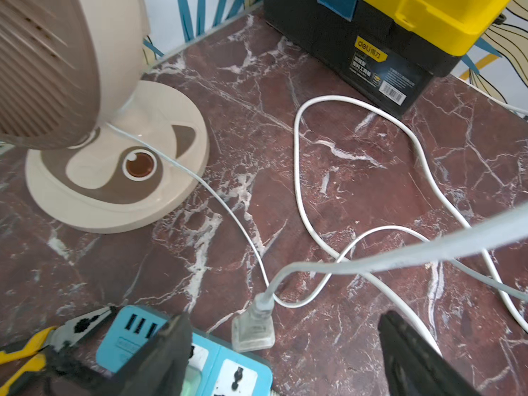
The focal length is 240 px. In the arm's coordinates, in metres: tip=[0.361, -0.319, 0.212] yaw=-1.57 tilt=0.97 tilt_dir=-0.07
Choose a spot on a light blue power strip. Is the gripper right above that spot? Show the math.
Light blue power strip: at (216, 370)
Spot straight below the gripper: (267, 323)
Error right in the picture ≈ -0.046 m
Error up in the picture ≈ -0.035 m
Picture right, in the arm's axes = (cos(yaw), sin(yaw)) = (cos(-1.57), sin(-1.57)) = (0.001, -1.000)
Picture up, in the arm's axes = (-sin(yaw), cos(yaw)) = (1.000, 0.001)
Move = error right * picture right + error up * picture up = -0.046 * (0.001, -1.000) + (-0.035) * (1.000, 0.001) = (-0.035, 0.046) m
Target = tip + move = (0.361, -0.319) + (-0.035, 0.046) = (0.326, -0.273) m
Length of the move = sqrt((-0.035)^2 + 0.046^2) = 0.058 m
Lined up (within 0.02 m)? 0.058 >= 0.02, so no
